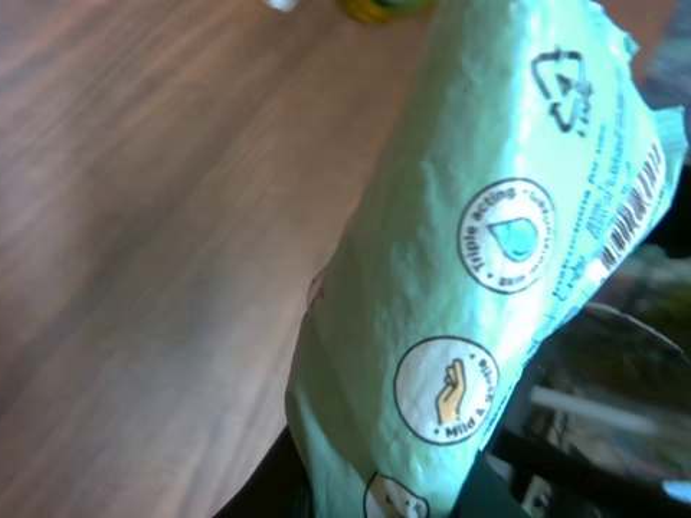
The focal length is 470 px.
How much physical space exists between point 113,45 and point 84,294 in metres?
0.103

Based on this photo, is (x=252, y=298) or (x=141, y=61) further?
(x=252, y=298)

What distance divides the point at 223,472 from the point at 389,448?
216 mm

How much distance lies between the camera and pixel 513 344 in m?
0.061

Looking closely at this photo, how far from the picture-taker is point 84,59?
190mm

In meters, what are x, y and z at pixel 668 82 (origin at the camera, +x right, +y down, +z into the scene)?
(0.639, -0.348, 0.881)

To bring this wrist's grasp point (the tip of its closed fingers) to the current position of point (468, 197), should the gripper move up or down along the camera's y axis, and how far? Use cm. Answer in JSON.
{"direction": "up", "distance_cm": 4.2}

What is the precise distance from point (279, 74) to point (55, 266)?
13.9 centimetres

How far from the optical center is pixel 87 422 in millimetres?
204

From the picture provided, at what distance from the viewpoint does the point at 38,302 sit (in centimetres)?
18.8

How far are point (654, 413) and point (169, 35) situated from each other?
135.3 centimetres

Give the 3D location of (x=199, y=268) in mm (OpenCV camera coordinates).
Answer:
(-69, 5, 228)

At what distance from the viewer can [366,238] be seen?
6.7 centimetres

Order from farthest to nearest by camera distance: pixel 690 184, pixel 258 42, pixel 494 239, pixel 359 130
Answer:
pixel 690 184 → pixel 359 130 → pixel 258 42 → pixel 494 239

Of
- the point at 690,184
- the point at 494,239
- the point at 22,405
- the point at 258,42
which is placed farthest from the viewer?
the point at 690,184

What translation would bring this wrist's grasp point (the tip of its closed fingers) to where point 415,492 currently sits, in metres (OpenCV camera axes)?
(0.005, -0.002, -0.033)

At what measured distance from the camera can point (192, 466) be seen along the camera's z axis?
0.235 m

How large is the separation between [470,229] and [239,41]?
0.209 m

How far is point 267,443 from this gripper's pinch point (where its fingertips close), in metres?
0.188

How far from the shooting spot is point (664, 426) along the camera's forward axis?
109.2 cm

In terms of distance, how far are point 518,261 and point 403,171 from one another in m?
0.020

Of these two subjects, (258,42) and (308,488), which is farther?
(258,42)

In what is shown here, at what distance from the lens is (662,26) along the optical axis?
0.597 meters

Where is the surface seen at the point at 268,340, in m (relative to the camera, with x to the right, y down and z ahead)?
(-0.041, 0.044, 0.257)

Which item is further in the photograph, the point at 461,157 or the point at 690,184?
the point at 690,184

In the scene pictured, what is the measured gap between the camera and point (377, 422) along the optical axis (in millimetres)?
63

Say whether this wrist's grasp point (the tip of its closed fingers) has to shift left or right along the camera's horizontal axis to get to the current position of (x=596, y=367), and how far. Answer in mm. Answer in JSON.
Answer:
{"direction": "right", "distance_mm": 719}
